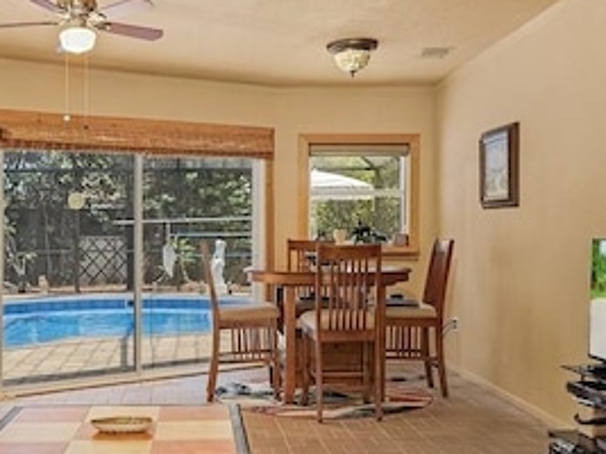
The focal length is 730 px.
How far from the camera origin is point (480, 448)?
4078 mm

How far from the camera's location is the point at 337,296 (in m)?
4.68

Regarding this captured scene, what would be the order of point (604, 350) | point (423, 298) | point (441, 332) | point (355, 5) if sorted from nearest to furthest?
point (604, 350)
point (355, 5)
point (441, 332)
point (423, 298)

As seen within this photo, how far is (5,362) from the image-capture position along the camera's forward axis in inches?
213

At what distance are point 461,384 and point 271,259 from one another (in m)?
1.88

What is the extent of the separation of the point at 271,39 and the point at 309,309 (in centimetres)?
187

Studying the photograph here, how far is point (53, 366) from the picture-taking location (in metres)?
5.75

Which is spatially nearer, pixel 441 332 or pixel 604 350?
pixel 604 350

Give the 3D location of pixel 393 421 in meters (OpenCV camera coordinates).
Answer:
(0.55, 1.22, 4.63)

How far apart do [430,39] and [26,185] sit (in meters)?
3.14

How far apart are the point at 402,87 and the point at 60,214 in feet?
10.4

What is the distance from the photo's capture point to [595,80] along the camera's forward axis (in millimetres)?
4087

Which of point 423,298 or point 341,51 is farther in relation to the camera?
point 423,298

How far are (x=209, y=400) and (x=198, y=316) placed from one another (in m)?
1.51

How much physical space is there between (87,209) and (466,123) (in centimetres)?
311

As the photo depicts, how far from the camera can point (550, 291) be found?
14.9 ft

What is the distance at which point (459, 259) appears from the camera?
621cm

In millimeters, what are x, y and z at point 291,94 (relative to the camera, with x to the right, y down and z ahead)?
(-121, -1160, 6517)

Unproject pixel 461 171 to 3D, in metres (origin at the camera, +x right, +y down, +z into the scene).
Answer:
(1.25, -0.44, 6.09)

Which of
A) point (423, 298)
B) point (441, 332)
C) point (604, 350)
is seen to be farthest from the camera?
point (423, 298)

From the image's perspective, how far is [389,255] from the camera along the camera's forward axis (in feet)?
21.4

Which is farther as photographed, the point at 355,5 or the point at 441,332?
the point at 441,332

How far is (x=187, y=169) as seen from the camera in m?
6.24
